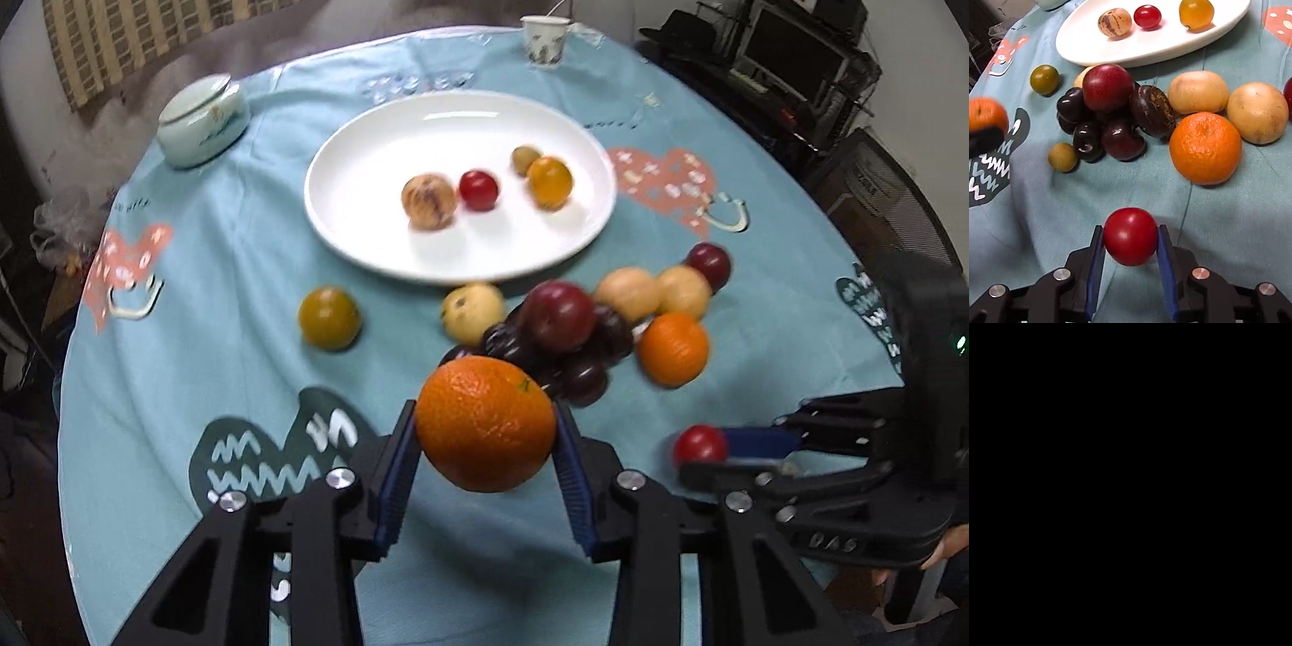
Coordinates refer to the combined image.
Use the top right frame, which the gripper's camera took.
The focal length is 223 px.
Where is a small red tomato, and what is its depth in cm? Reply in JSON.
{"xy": [1131, 236], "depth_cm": 10.9}
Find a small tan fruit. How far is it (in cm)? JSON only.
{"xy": [1063, 156], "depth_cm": 18.1}
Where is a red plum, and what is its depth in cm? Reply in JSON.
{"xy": [1107, 87], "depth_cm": 14.3}
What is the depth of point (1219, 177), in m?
0.122
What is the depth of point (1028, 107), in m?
0.257
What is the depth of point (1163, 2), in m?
0.240
